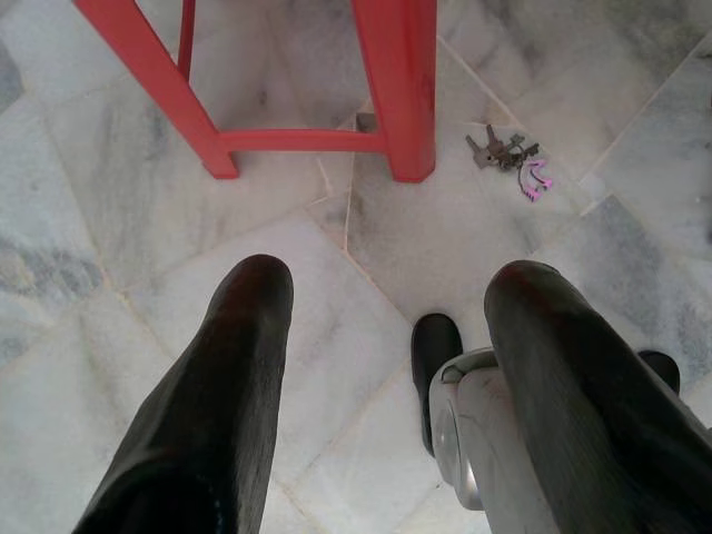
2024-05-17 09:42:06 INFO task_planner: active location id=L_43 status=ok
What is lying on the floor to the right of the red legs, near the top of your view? It's a bunch of keys with something pink attached.
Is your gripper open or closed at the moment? It's open.
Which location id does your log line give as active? L_43
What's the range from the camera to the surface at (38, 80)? About 27.9 inches.
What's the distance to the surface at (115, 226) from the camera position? About 26.7 inches.
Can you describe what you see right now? I'm looking down past two dark gripper fingers at a grey and white marble-like floor, with red plastic legs, some items on the floor and a dark shoe in view.
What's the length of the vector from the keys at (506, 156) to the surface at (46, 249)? About 27.5 inches.
